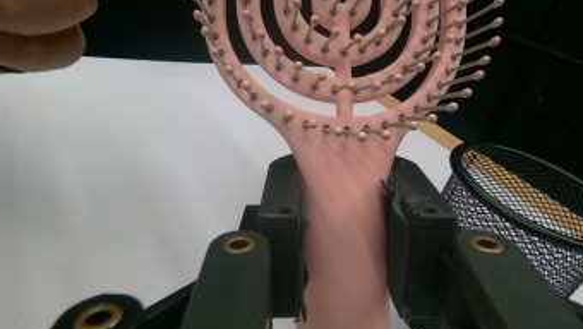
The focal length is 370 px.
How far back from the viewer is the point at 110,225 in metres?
0.23

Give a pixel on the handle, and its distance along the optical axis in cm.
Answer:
(343,239), 8.5 cm

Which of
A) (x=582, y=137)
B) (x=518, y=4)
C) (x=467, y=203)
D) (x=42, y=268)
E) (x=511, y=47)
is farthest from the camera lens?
(x=582, y=137)

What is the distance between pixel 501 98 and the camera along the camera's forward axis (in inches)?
52.55

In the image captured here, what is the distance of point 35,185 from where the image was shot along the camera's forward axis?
24.9cm

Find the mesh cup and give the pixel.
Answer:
[546,213]

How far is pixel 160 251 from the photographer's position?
0.23 m

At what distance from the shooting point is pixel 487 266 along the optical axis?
0.197ft

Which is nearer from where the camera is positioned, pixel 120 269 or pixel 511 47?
pixel 120 269

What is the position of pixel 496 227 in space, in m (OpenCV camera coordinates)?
(0.093, 0.028, 0.165)

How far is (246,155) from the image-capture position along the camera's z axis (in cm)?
33.9

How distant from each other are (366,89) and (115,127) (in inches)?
11.84

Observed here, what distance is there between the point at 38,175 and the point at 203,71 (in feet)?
0.88

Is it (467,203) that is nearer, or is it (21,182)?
(467,203)

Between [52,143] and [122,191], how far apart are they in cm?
7.9

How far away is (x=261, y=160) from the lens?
33.7 cm

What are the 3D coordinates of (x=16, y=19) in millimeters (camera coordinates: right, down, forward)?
(-100, -53, 138)

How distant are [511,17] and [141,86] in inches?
55.98

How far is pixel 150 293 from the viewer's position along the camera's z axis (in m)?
0.20
